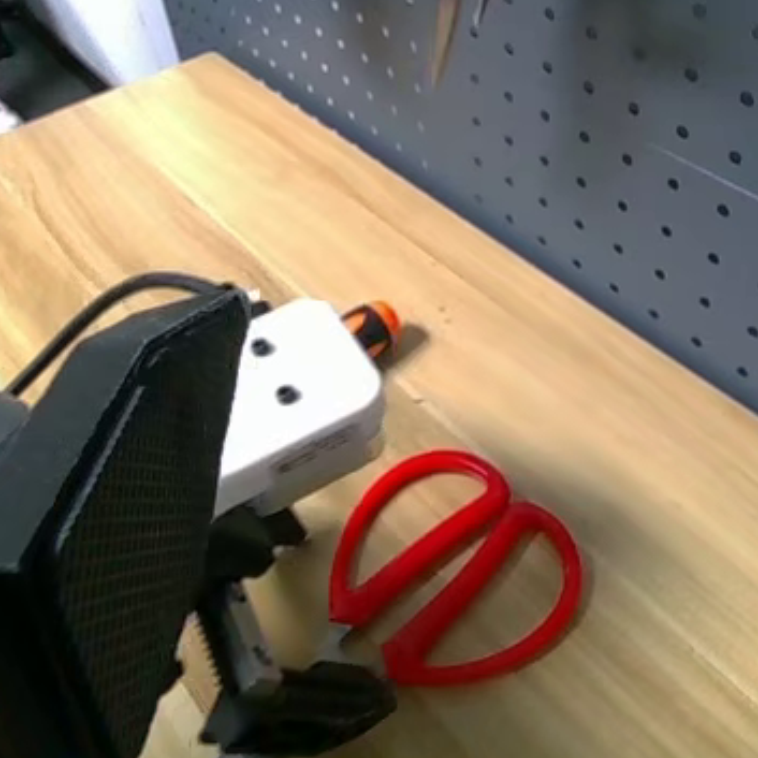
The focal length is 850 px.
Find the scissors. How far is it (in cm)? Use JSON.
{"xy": [492, 514], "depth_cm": 32.8}
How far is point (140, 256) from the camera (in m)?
0.470
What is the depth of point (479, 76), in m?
0.418
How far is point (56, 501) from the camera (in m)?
0.061
